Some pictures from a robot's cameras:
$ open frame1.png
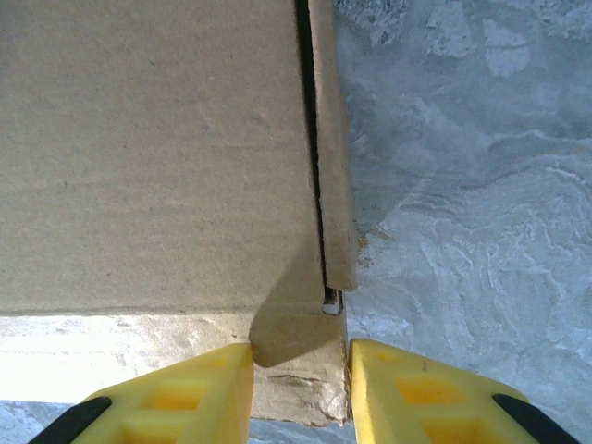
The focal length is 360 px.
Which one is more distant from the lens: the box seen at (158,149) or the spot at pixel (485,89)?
The spot at pixel (485,89)
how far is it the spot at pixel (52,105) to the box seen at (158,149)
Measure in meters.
0.030 meters
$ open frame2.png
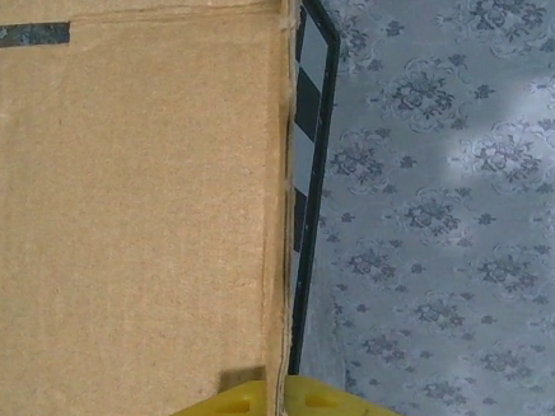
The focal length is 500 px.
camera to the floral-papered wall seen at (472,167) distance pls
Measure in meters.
0.430 meters
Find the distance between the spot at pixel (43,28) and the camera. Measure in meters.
0.111 meters
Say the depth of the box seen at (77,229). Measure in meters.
0.110 meters
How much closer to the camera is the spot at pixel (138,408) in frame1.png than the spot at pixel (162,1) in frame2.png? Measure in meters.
0.040 meters
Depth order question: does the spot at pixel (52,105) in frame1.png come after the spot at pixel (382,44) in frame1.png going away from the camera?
No
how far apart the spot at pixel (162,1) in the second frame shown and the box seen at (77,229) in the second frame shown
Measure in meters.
0.052 meters
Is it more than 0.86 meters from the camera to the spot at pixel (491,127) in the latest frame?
No
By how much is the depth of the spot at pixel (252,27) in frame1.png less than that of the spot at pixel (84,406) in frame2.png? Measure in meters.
0.038 meters
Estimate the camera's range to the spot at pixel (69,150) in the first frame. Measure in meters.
0.090 meters
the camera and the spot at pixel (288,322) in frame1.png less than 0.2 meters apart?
Yes
